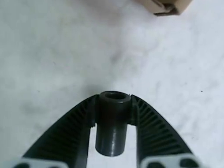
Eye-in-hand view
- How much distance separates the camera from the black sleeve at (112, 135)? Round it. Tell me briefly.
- Close to 0.12 m.
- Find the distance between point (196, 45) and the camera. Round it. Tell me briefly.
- 0.14 m or so.
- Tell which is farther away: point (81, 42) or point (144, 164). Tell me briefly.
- Point (81, 42).
